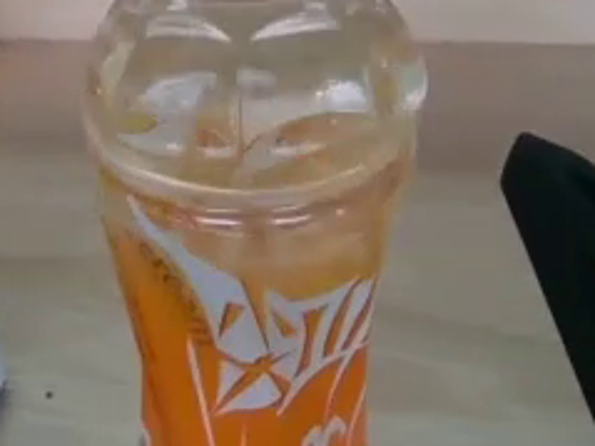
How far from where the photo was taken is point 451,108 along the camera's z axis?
1.481 feet

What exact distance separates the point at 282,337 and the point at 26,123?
0.328 metres

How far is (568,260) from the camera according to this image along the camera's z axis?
115 millimetres

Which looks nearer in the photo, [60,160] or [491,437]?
[491,437]

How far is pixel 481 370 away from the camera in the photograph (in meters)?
0.319

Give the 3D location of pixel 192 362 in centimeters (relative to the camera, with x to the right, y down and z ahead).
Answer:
(-2.3, 3.0, 17.4)

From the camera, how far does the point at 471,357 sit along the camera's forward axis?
0.323m

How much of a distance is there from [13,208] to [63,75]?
131 mm

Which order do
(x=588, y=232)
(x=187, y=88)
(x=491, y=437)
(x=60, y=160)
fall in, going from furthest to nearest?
(x=60, y=160)
(x=491, y=437)
(x=187, y=88)
(x=588, y=232)

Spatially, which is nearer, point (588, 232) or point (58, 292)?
point (588, 232)

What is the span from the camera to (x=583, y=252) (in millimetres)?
110

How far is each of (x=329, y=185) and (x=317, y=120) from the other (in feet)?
0.040

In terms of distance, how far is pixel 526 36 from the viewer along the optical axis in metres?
0.503

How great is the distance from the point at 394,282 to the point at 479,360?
4.9 cm

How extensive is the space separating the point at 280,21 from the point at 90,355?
0.677 ft

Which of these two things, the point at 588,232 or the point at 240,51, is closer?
the point at 588,232

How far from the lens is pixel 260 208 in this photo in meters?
0.150

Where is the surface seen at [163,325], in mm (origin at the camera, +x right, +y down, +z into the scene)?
(-29, 22, 170)

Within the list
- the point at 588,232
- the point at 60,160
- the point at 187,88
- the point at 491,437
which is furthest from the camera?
the point at 60,160

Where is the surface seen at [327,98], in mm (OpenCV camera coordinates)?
(5, -23, 151)

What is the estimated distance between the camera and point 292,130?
0.150m

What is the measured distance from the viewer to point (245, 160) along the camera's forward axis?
0.487 feet
